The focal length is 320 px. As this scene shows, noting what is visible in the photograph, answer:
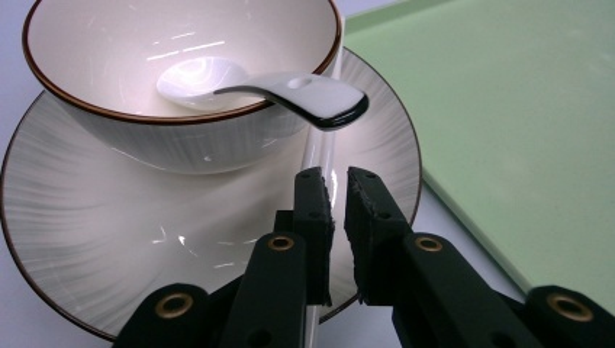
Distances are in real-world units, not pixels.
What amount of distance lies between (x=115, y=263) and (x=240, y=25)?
12.8 centimetres

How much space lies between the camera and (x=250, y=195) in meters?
0.157

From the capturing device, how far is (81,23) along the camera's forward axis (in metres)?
0.132

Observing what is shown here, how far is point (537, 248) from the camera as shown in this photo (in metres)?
0.165

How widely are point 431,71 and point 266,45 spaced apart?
132mm

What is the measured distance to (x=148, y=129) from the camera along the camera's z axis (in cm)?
9.2

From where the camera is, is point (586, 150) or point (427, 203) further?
point (586, 150)

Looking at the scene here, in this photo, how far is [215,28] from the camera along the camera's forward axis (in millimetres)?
165

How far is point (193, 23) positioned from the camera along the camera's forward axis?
16.2 centimetres

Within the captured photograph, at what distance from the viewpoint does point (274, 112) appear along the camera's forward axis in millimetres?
100

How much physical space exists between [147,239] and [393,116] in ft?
0.441

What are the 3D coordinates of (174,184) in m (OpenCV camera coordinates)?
(-0.065, 0.005, 0.155)

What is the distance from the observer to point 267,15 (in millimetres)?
158

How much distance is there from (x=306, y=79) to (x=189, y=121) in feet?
0.119

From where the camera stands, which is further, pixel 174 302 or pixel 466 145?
pixel 466 145

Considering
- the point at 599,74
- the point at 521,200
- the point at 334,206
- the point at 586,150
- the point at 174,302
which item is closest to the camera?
the point at 174,302

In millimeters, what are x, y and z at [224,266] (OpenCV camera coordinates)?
(-36, 40, 137)
